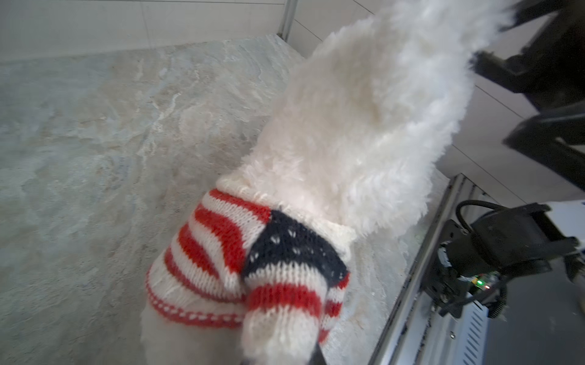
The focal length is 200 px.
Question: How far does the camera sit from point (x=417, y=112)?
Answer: It's roughly 9.0 centimetres from the lens.

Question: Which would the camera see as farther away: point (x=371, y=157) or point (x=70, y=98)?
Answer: Farther: point (x=70, y=98)

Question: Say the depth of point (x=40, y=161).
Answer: Point (x=40, y=161) sits about 28.4 centimetres away.

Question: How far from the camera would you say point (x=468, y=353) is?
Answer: That's 31.5 centimetres.

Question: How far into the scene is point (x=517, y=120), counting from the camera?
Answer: Estimated at 48.1 centimetres.

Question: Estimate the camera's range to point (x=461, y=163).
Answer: I'd estimate 58.5 centimetres.

